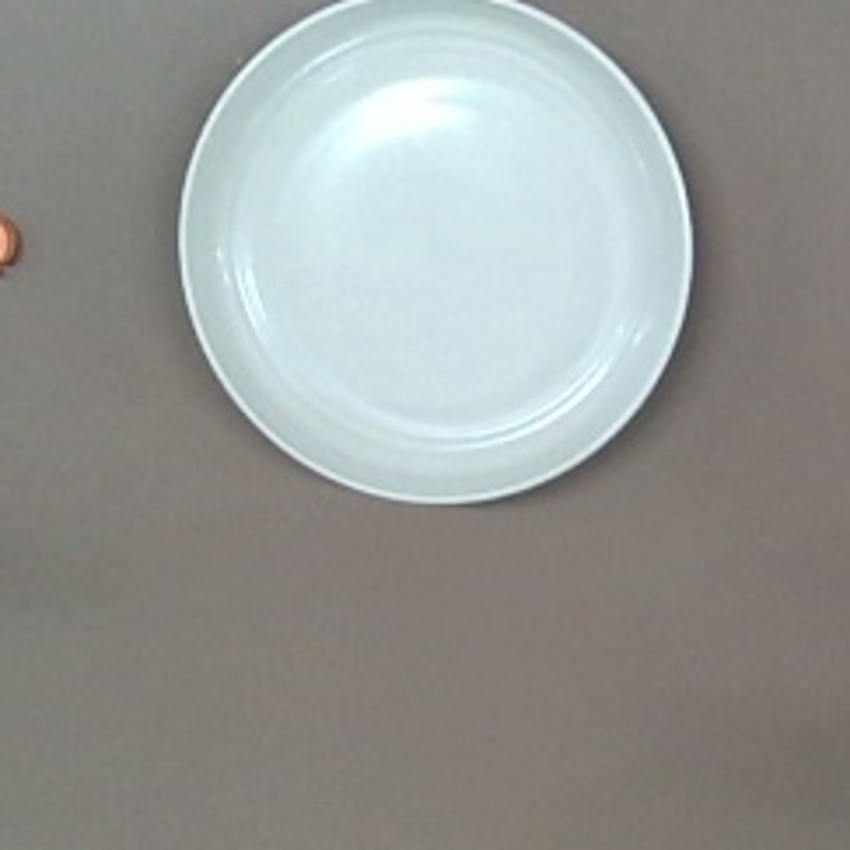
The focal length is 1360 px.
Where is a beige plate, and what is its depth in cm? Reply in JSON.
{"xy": [431, 243], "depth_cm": 54.3}
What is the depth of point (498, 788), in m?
0.596
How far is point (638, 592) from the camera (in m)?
0.576
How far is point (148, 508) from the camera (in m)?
0.575
